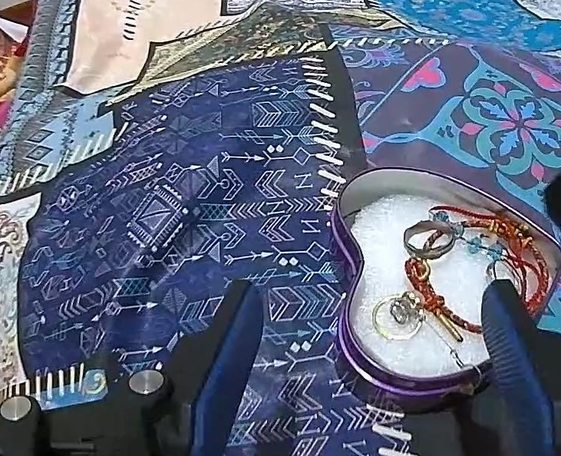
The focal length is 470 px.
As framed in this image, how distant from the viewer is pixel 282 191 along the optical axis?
0.24 m

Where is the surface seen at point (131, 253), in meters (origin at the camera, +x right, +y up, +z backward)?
(-0.071, -0.013, -0.216)

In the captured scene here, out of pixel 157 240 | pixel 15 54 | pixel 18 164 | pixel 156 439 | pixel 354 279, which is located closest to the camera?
pixel 156 439

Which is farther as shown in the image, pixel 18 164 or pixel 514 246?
pixel 18 164

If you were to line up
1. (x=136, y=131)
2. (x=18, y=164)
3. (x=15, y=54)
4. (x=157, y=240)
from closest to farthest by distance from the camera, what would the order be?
(x=157, y=240) < (x=136, y=131) < (x=18, y=164) < (x=15, y=54)

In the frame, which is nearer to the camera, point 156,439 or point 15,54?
point 156,439

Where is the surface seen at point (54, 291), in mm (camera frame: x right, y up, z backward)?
(-123, -36, -232)

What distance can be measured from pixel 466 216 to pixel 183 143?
0.15 meters

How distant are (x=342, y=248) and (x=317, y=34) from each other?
192mm

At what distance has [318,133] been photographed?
9.88 inches

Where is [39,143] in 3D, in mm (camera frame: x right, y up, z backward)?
(-182, 55, -315)

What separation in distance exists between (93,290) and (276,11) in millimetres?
293

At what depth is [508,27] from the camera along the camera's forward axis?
18.60 inches

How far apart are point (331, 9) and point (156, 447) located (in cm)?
47.9

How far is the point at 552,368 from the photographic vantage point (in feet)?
0.25

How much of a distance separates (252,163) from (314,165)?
0.105 ft

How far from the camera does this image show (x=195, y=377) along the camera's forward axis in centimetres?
8.6

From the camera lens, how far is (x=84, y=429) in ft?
0.24

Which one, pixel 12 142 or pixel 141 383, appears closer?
pixel 141 383

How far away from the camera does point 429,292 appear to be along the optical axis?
0.18 metres

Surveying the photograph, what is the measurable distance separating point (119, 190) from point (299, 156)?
0.10m

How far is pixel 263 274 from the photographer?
21.1 cm

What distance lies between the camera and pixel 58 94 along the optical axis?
0.39 meters
